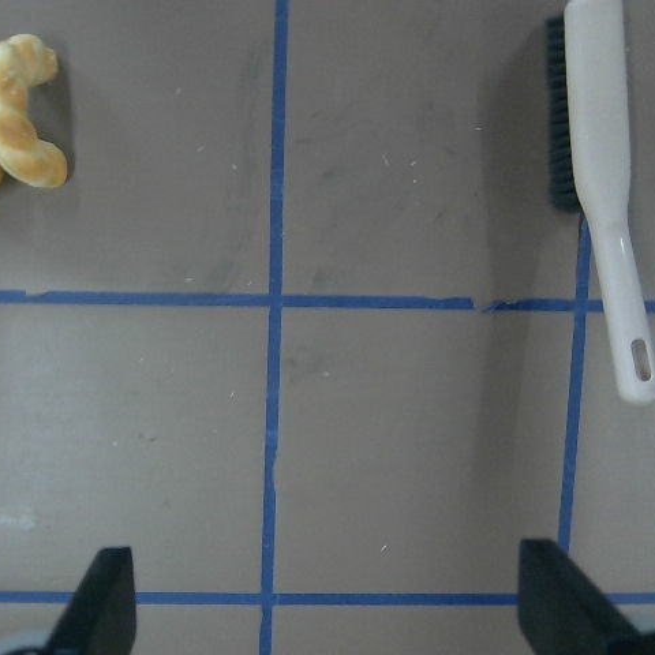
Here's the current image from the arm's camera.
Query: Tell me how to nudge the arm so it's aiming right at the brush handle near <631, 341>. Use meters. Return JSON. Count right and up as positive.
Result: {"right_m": 0.217, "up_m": 0.024}
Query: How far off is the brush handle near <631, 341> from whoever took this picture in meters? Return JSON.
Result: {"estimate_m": 0.410}
